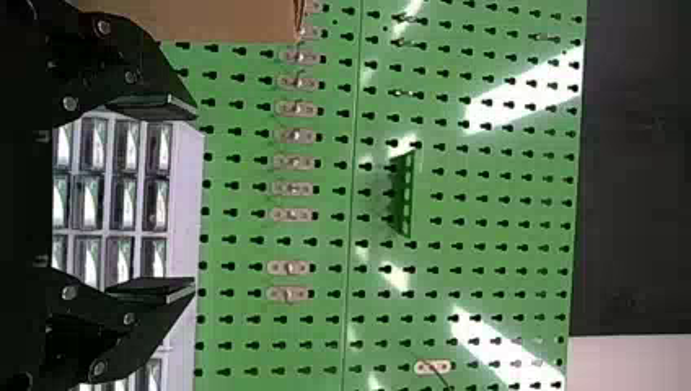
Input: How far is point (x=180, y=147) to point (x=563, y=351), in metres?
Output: 0.937 metres
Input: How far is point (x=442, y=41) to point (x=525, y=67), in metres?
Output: 0.206 metres
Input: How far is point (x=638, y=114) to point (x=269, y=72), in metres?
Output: 2.137 metres
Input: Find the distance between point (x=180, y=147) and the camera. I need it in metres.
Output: 0.566 metres
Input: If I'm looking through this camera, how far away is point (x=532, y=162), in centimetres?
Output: 80.3 centimetres
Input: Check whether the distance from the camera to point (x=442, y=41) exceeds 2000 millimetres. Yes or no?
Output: No
